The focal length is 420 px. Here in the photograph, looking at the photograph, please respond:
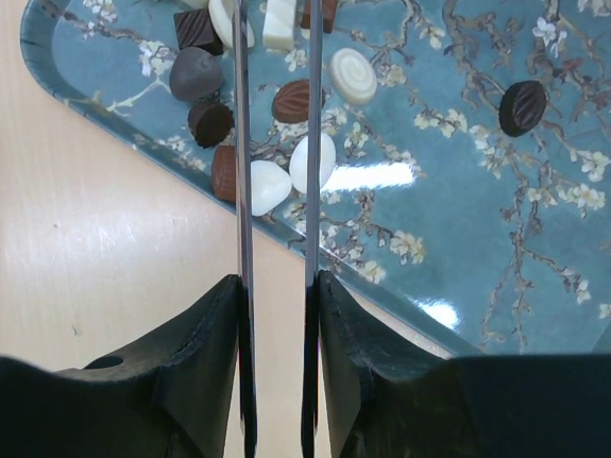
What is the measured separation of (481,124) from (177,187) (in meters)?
0.21

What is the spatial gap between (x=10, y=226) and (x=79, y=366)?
10.4 cm

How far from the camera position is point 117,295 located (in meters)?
0.28

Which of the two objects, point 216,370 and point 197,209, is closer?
point 216,370

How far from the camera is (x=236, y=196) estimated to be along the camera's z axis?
0.26 metres

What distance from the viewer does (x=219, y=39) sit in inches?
10.36

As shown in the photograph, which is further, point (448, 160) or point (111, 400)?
point (448, 160)

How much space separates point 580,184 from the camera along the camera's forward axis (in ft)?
0.94

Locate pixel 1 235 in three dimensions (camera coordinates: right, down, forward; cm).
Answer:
(-20.4, 0.4, 27.3)

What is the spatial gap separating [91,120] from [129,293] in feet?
0.37

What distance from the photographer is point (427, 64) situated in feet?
0.91

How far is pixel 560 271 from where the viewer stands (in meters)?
0.29

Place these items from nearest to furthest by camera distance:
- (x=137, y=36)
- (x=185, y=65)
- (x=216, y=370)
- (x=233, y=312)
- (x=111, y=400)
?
(x=111, y=400) → (x=216, y=370) → (x=233, y=312) → (x=185, y=65) → (x=137, y=36)

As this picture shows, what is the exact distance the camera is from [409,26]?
27.6cm

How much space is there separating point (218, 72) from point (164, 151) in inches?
2.42

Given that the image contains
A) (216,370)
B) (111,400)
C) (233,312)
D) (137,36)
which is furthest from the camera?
(137,36)

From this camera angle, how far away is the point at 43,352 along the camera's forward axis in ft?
0.90

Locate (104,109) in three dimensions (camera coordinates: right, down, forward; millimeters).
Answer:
(-132, -78, 270)

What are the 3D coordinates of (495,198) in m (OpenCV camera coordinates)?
(0.127, -0.021, 0.282)

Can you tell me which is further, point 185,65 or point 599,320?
point 599,320

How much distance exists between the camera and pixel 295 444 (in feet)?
0.93

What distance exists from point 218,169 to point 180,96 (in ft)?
0.17

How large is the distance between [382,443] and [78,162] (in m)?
0.28
